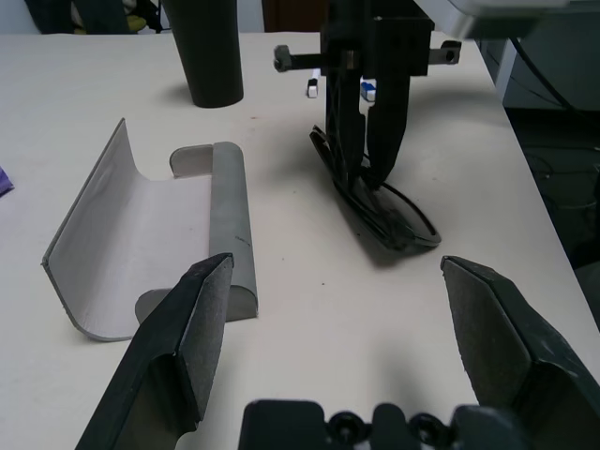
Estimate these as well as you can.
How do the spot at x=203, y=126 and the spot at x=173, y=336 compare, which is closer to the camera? the spot at x=173, y=336
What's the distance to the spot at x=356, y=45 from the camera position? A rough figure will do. about 0.20 m
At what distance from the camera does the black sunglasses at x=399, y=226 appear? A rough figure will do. about 0.20 m
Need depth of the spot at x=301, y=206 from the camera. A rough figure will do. about 0.25 m
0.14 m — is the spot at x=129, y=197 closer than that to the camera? no
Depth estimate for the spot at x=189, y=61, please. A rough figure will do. about 0.38 m
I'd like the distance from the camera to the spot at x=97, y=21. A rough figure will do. about 1.44 m
